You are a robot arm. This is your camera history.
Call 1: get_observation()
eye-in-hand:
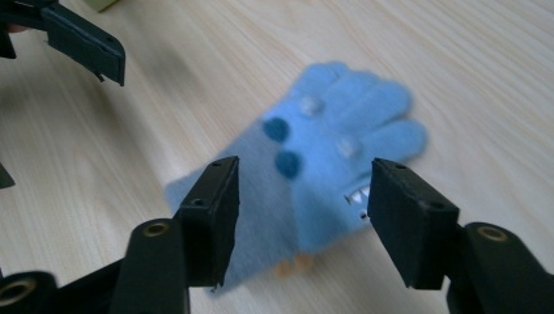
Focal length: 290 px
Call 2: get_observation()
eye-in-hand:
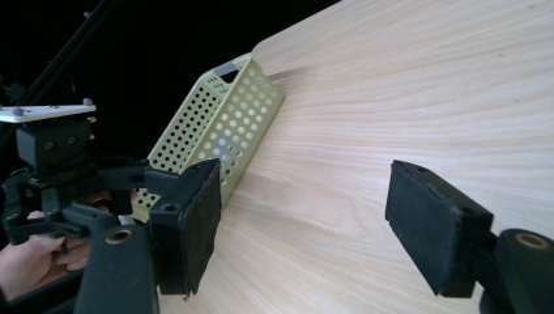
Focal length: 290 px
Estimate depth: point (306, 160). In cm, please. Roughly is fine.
32 cm
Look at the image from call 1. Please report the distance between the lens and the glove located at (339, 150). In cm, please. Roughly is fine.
15 cm
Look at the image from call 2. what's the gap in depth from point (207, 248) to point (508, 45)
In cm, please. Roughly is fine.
13 cm
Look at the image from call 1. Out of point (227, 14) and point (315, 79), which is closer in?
point (315, 79)
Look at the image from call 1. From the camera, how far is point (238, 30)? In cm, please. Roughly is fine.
20 cm
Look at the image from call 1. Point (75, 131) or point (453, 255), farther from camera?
point (75, 131)
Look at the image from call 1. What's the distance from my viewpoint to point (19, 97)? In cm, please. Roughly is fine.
22 cm
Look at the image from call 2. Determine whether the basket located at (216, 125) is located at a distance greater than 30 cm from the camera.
yep
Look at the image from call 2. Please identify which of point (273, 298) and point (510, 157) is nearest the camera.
point (510, 157)
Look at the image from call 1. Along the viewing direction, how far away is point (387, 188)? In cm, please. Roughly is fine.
9 cm
